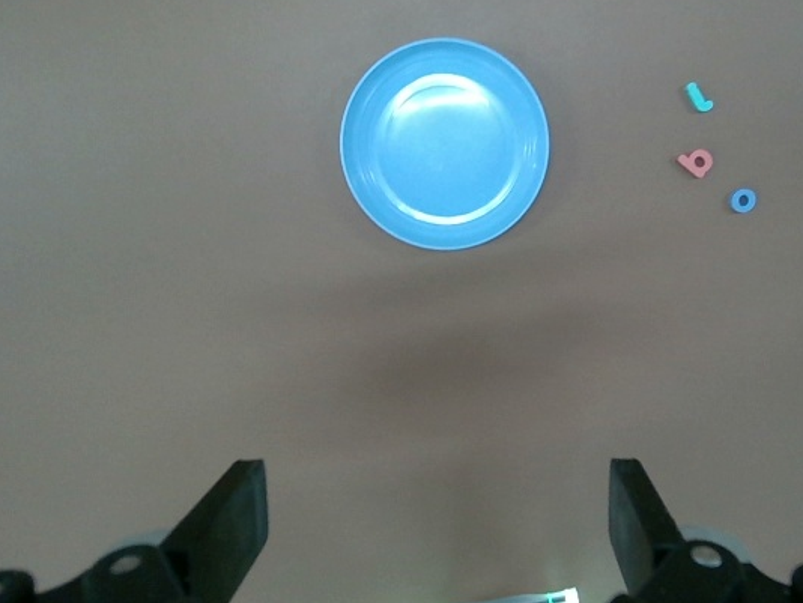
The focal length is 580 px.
The gap from the gripper tips to the blue plate seen at (444, 142) is around 440 millimeters.
